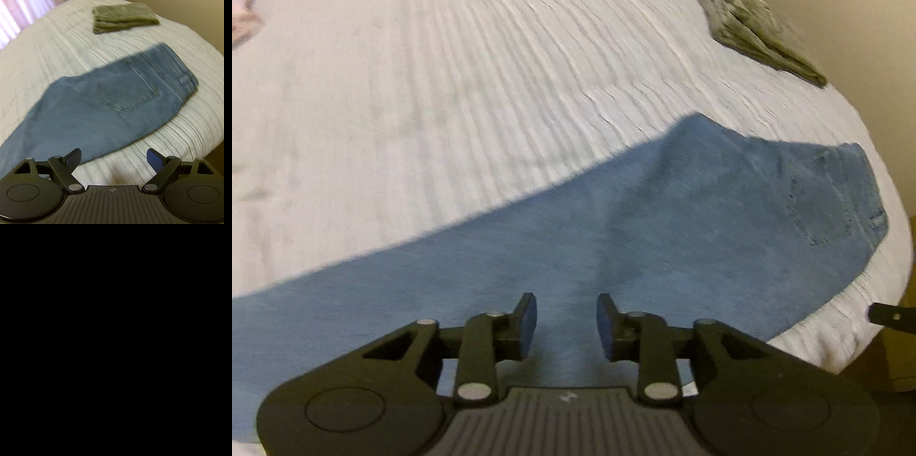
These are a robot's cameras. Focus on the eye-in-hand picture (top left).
What distance is there between the point at [193, 218] and the bed at [44, 57]? Report lengths in millimetres. -> 642 mm
Compute the depth of the bed at [44, 57] in camera coordinates. Report lengths in millimetres. -> 494 mm
Estimate the camera's range to the point at [202, 126]. Report lengths in millimetres. -> 230 mm
Depth estimate for the point at [194, 119], please. Report lengths in millimetres. -> 242 mm
depth of the point at [189, 114]
Report lengths in millimetres. -> 251 mm
Say how far the point at [113, 90] is from the point at [179, 93]. Report lengths in millimetres. -> 154 mm
how far is it the point at [202, 126] to the point at [18, 85]
Report lengths in millimetres. -> 659 mm
Give the depth of the point at [193, 218] relative to the camera. Report lengths in millimetres. -> 30 mm
